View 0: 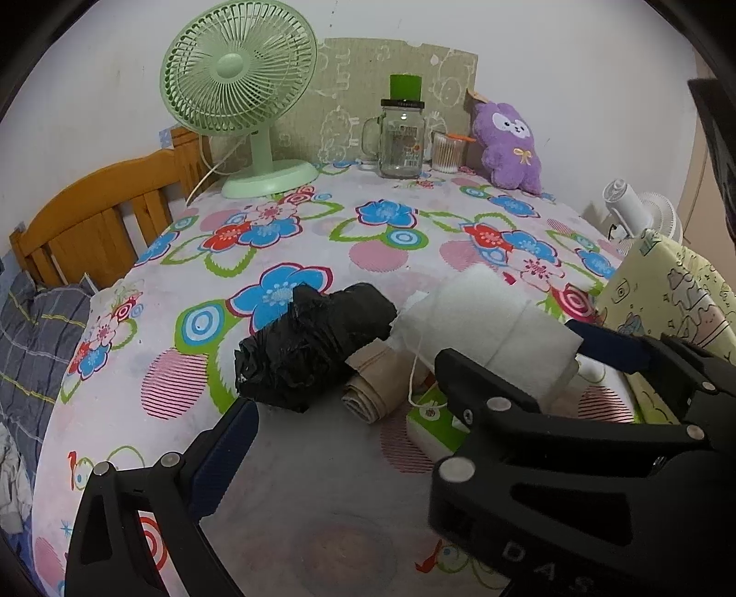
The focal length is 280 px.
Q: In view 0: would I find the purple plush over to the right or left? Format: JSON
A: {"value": "right"}
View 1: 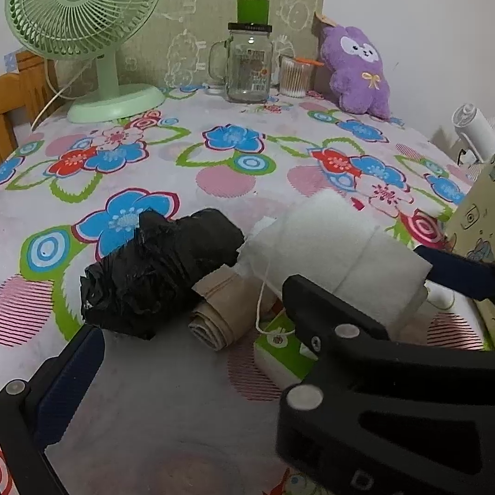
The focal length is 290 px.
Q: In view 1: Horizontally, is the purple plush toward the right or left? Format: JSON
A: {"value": "right"}
